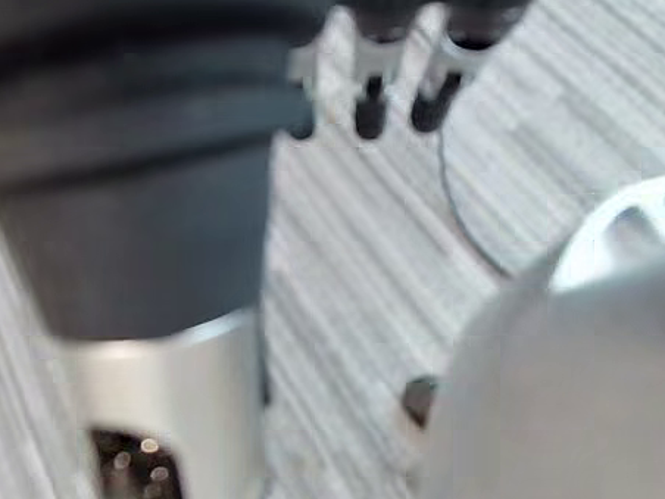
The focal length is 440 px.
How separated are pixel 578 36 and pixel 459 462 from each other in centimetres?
61.1

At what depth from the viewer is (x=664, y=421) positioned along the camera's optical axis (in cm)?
8.2

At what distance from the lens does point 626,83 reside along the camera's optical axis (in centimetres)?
57.2

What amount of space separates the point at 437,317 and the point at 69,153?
56.4cm

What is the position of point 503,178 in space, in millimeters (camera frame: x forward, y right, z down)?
(591, 222, -93)

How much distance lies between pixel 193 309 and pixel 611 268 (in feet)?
0.491

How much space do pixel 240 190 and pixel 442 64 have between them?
0.102 m

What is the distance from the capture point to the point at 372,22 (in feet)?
0.290

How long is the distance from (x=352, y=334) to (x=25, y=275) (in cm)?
54.5

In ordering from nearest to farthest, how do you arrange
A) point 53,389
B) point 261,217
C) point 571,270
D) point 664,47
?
1. point 261,217
2. point 571,270
3. point 664,47
4. point 53,389

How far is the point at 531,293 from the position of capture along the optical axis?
0.187 metres

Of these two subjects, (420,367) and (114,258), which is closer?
(114,258)

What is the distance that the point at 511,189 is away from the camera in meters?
0.585

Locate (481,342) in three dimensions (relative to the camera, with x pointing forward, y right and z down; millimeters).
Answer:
(206, 67, 41)

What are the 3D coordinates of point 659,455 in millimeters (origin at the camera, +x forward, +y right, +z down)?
(88, 61, 38)

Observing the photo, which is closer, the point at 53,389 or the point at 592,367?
the point at 592,367

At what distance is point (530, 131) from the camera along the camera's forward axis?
0.593 meters

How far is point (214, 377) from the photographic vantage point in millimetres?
71

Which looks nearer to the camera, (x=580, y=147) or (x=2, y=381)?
(x=580, y=147)

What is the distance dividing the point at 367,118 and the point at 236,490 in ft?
0.434

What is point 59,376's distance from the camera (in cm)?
72.4

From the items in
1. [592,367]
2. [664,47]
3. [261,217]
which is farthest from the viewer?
[664,47]

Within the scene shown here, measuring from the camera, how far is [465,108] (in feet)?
2.053
